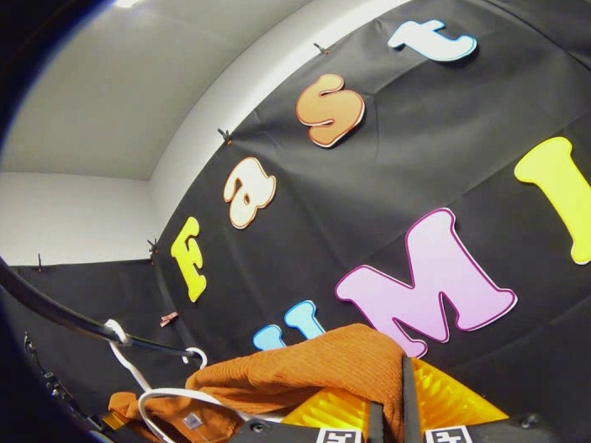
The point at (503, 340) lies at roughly 38.4 centimeters from the camera.
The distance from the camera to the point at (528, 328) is 35.3 centimeters.
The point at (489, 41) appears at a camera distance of 45.9 centimeters.
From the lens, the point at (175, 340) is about 107.8 centimeters away.
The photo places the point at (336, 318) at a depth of 64.3 centimeters.
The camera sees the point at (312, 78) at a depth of 82.9 centimeters.
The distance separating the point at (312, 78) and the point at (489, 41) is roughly 59.8 centimeters.
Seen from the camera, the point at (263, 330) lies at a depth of 80.3 centimeters.
